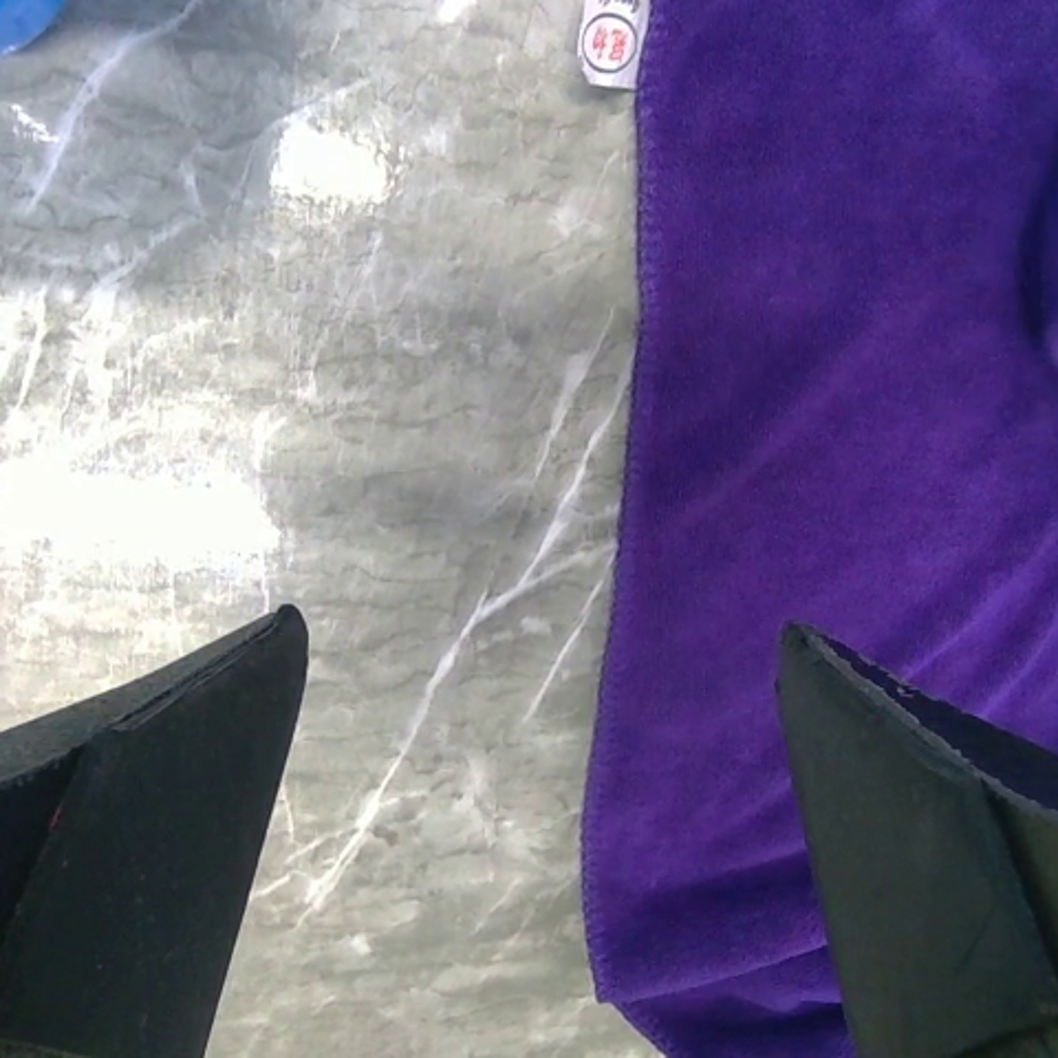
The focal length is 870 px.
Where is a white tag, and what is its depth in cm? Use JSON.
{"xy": [602, 56], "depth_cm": 20.8}
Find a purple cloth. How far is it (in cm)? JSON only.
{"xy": [907, 439], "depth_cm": 25.4}
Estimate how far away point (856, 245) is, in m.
0.233
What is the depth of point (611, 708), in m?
0.260
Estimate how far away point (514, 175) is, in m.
0.211
